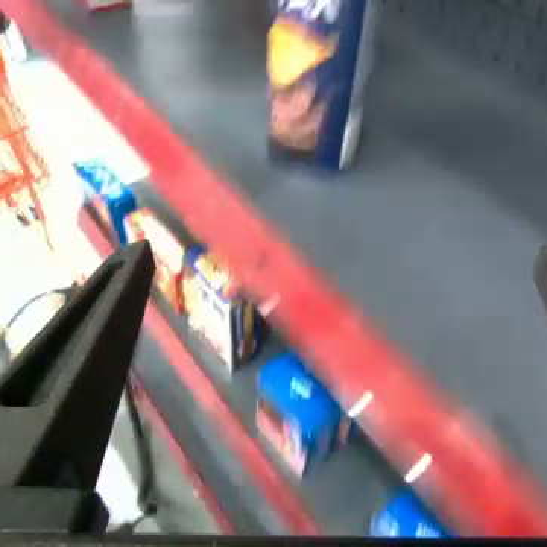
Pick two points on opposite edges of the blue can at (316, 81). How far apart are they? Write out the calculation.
Real span ≈ 6.0 cm
Opposite edges: (269, 76), (364, 86)
Apparent span = √((364 - 269)² + (86 - 76)²) = 96 px
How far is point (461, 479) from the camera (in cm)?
22.8
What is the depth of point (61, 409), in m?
0.08
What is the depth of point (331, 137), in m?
0.32
